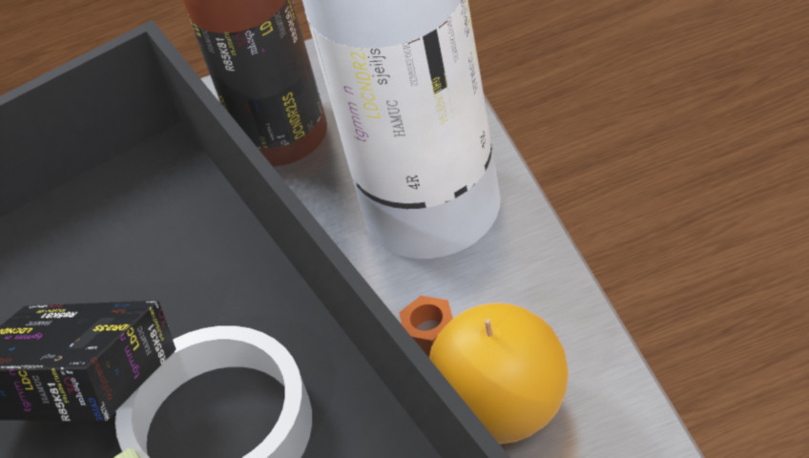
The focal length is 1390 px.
Measured from the camera, the box at 79,358 is 64.2 cm away.
The estimated depth of the nut at 423,314 from the camera is 71.0 cm.
The distance of the point at 508,270 from the box at 79,358 is about 22.4 cm.
From the lens, the point at 794,318 is about 174.4 cm away.
The camera is separated from the point at 132,259 by 77.2 cm.
Of the point at 617,201 and the point at 508,270, the more remote from the camera is the point at 617,201.
Relative to the camera, the point at 539,273 sits at a depth of 72.3 cm.
